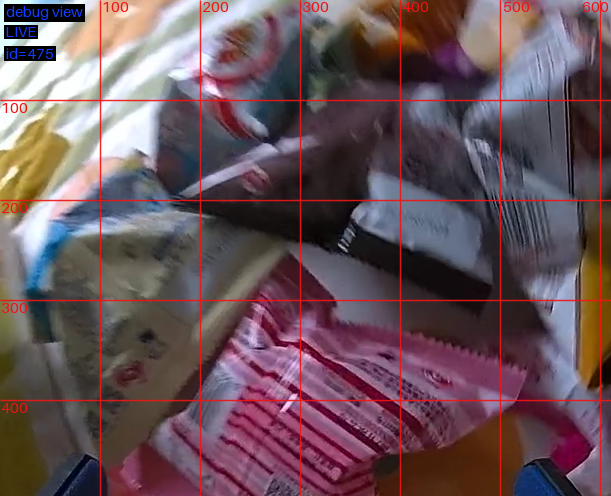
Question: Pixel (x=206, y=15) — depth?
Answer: About 797 mm

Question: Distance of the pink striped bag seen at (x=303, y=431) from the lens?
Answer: About 145 mm

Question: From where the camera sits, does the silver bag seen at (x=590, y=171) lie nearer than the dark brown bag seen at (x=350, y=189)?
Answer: Yep

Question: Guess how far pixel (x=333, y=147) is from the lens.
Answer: About 183 mm

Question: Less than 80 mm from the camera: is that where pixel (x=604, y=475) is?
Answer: Nope

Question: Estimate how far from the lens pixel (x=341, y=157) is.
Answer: About 182 mm

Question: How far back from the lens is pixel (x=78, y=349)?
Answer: About 179 mm

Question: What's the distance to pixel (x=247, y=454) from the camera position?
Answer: About 149 mm

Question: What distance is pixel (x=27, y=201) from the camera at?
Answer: About 674 mm

